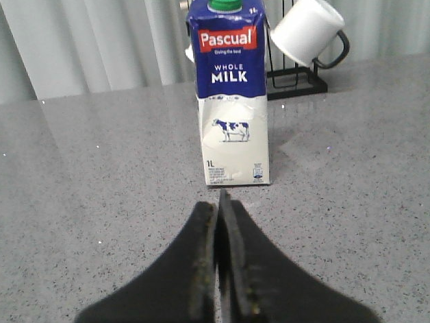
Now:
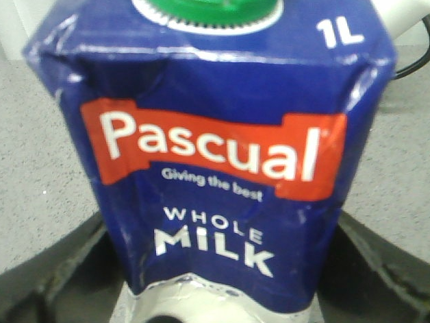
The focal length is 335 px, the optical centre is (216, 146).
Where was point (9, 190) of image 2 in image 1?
[120, 141]
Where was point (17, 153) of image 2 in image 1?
[119, 128]
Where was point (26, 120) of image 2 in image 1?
[118, 115]
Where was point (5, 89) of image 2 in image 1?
[100, 104]
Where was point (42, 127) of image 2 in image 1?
[129, 117]
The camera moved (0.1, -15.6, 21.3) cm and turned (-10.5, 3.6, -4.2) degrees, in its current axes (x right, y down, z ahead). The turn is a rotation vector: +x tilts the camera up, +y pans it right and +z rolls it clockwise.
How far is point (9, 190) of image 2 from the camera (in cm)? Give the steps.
Match in image 1: (120, 141)
Lens distortion: small
With the camera's turn undone = (120, 141) rotated by (10.5, -3.6, 4.2) degrees = (97, 70)
Disparity in y = 70 - 190 = -120 px
Pixels from centre = 70 - 146 = -76 px
Depth = (focal length · move down - pixels from centre · move ahead) / disparity = (335 · (-15.6) - (-76) · 21.3) / (-120) = (-5226 - (-1618.8)) / (-120) = -3607.2 / (-120) = 30.1 cm
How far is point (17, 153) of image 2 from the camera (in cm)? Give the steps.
Match in image 1: (119, 128)
Lens distortion: small
With the camera's turn undone = (119, 128) rotated by (10.5, -3.6, 4.2) degrees = (96, 56)
Disparity in y = 56 - 153 = -97 px
Pixels from centre = 56 - 146 = -90 px
Depth = (focal length · move down - pixels from centre · move ahead) / disparity = (335 · (-15.6) - (-90) · 21.3) / (-97) = (-5226 - (-1917)) / (-97) = -3309 / (-97) = 34.1 cm
